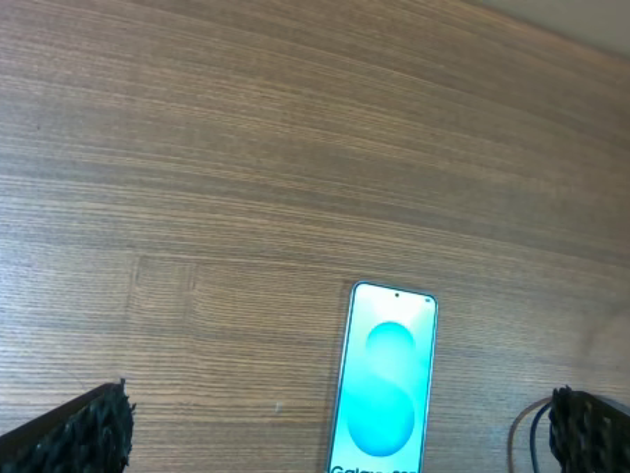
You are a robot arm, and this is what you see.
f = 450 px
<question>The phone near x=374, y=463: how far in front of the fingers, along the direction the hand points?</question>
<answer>Around 14.6 cm.</answer>
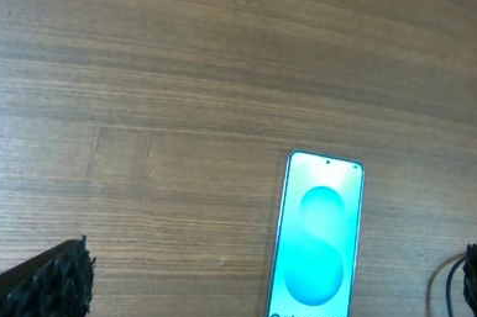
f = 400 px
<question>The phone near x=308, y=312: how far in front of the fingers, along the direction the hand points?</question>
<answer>Around 14.5 cm.</answer>
